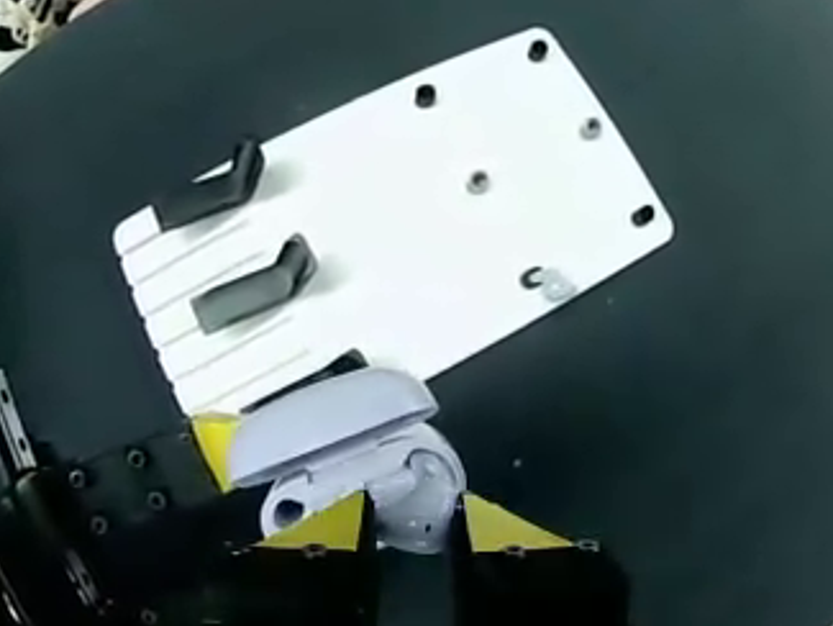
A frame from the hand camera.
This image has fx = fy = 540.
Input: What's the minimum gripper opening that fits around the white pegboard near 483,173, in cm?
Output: 15.8 cm
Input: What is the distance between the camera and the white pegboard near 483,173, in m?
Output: 0.288 m
